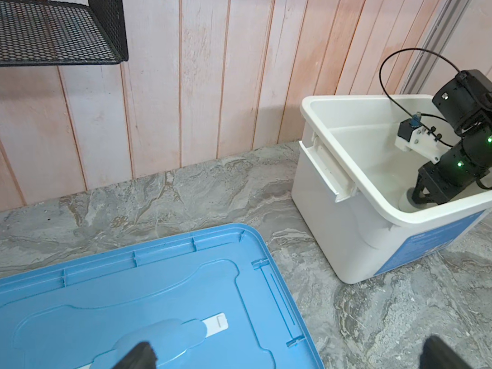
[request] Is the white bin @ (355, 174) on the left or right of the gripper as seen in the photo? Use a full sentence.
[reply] To grasp the white bin @ (355, 174), the jaws have to slide right.
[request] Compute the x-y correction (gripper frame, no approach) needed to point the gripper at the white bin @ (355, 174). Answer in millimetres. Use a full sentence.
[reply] The sideways and vertical offset from the gripper's axis to the white bin @ (355, 174) is 81 millimetres to the right and 61 millimetres down.
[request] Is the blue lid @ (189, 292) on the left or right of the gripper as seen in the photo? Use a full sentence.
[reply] To grasp the blue lid @ (189, 292), the jaws have to slide left.
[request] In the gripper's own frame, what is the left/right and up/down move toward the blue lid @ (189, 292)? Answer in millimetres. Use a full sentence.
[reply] To center the blue lid @ (189, 292) on the tool axis, the gripper moves 119 millimetres to the left and 198 millimetres down.
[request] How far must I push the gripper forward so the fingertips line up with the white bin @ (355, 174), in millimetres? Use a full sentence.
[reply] The forward distance from the fingertips along the approach axis to the white bin @ (355, 174) is 252 millimetres.
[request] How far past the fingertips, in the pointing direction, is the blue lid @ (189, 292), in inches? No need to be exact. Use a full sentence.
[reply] Depth-wise, along the approach, the blue lid @ (189, 292) lies in front of the fingers by 9 inches.
